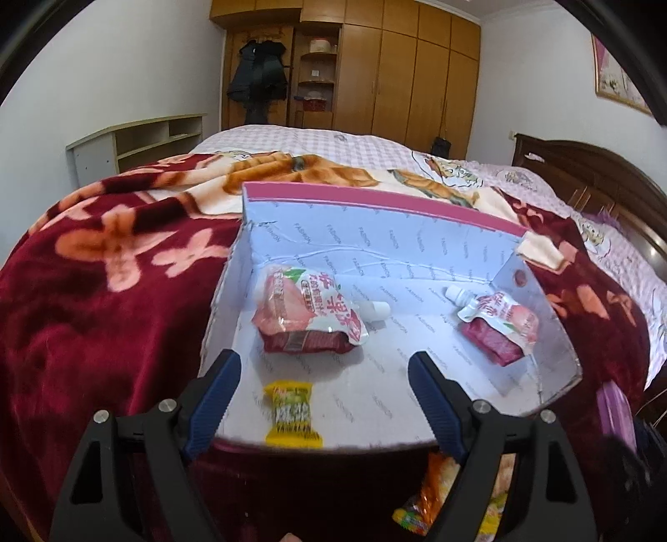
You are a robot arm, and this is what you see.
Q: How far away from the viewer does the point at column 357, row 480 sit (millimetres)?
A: 124 millimetres
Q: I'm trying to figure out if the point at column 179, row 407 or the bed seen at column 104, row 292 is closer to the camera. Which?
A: the point at column 179, row 407
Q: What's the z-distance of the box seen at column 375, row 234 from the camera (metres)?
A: 0.213 metres
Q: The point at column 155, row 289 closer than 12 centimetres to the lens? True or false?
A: false
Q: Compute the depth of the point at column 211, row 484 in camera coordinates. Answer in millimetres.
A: 110 millimetres
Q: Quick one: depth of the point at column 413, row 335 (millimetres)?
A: 200 millimetres
